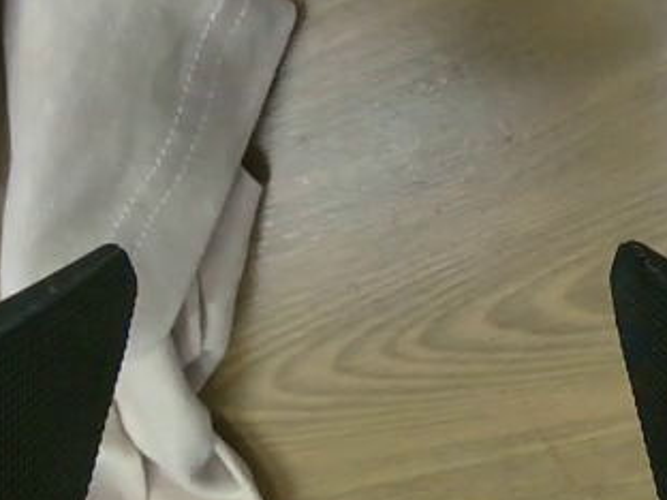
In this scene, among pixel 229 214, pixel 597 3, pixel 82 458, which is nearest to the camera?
pixel 82 458

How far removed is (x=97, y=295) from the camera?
140 mm

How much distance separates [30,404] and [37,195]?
0.248ft

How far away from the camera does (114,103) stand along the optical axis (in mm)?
175

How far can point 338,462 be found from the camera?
26.0cm

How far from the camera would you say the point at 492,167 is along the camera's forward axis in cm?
19.8

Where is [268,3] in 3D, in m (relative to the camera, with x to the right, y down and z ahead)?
(-0.014, -0.054, 0.182)

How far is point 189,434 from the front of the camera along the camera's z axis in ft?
0.789

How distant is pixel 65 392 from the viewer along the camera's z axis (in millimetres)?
128

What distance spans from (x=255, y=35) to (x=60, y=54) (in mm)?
41

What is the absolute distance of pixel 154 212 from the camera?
0.194 metres

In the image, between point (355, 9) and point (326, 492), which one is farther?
point (326, 492)

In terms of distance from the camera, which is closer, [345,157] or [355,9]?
[355,9]

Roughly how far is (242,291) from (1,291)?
6.1 centimetres

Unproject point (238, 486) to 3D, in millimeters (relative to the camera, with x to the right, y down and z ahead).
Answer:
(-28, 70, 263)

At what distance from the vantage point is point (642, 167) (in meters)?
0.189

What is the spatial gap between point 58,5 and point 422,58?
7.8cm

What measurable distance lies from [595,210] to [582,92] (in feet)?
0.099

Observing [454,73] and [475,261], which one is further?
[475,261]

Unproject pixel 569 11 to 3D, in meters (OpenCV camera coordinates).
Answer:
(0.051, -0.051, 0.174)

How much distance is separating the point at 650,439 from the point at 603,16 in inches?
3.54

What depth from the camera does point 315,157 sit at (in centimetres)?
20.8

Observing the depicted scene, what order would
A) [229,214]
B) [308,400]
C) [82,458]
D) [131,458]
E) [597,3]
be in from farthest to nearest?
[131,458] > [308,400] > [229,214] > [597,3] > [82,458]
